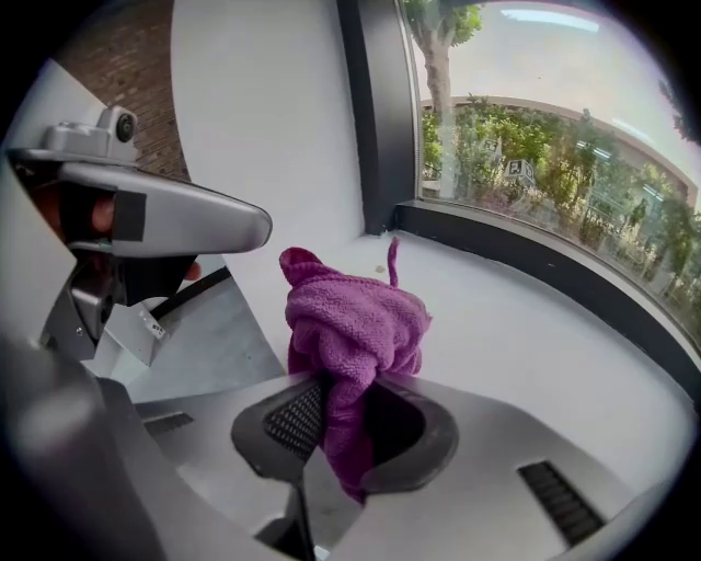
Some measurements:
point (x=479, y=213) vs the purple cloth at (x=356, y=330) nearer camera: The purple cloth at (x=356, y=330)
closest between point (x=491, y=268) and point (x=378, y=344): Point (x=378, y=344)
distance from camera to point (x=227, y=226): 0.062 metres
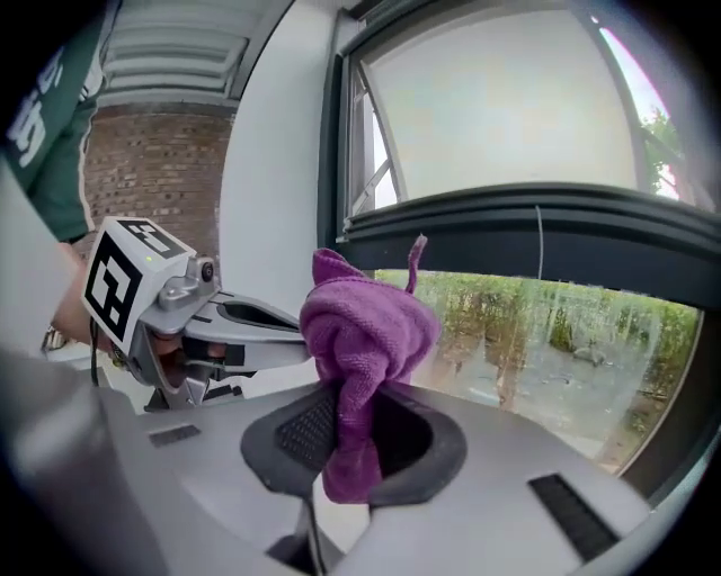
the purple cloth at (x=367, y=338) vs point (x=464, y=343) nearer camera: The purple cloth at (x=367, y=338)
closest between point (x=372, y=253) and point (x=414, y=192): Point (x=372, y=253)
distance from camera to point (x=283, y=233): 0.392 metres
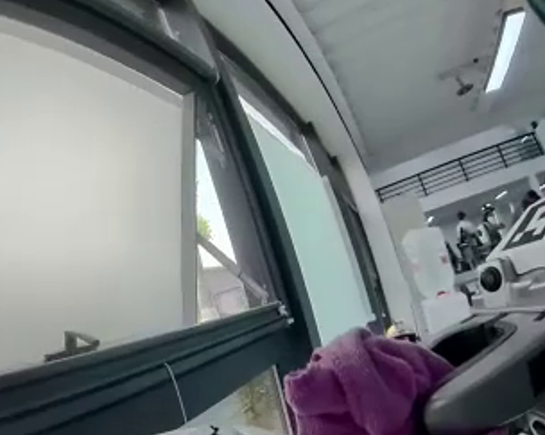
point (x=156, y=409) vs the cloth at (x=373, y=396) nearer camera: The cloth at (x=373, y=396)
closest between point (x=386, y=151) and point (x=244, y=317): Point (x=244, y=317)
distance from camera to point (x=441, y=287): 1.765 metres
